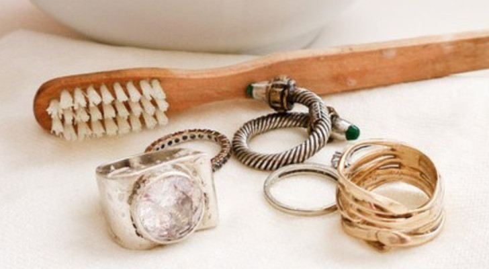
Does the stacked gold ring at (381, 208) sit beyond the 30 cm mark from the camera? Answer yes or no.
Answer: no
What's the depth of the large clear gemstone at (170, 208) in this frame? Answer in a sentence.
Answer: The large clear gemstone at (170, 208) appears at a camera distance of 22.1 cm.
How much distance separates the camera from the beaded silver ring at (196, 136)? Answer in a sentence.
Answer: The estimated depth of the beaded silver ring at (196, 136) from the camera is 26.2 cm.
